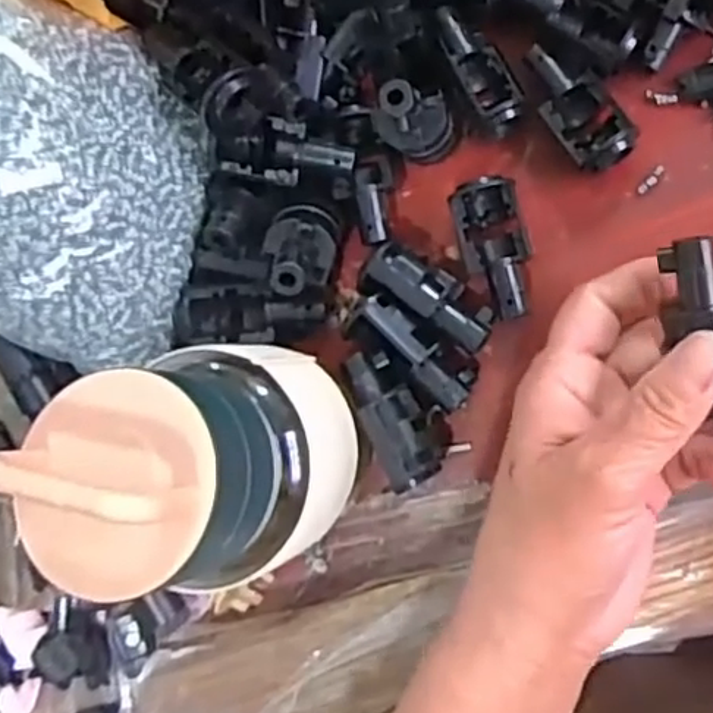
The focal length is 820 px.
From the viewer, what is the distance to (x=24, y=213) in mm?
276

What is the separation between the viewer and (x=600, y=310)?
25.5 centimetres

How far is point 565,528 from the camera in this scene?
227 millimetres

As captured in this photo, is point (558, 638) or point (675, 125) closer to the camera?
point (558, 638)

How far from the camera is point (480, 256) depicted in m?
0.31

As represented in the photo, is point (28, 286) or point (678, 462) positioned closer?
point (678, 462)

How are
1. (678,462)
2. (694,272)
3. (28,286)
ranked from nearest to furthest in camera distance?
(694,272), (678,462), (28,286)

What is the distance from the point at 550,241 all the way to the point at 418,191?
5.8 centimetres

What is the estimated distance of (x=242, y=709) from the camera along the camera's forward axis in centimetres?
33.5

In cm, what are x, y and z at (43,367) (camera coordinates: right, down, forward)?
(-11.3, 0.1, 33.2)

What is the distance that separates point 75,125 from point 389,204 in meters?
0.12

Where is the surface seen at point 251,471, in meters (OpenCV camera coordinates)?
(-0.028, 0.031, 0.251)

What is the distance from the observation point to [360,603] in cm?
32.5

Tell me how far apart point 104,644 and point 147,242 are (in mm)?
155

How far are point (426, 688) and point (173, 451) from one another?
3.97 inches

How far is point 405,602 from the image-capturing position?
31.8cm

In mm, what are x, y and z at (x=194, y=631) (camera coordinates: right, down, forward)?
(-58, 103, 348)

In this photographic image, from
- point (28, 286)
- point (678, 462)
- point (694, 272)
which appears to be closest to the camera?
point (694, 272)

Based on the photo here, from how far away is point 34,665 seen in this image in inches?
13.97

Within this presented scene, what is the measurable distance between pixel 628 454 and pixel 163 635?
0.20 meters

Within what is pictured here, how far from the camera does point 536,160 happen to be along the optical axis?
312 millimetres

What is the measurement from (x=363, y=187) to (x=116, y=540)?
15.2 cm

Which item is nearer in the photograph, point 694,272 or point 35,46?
point 694,272
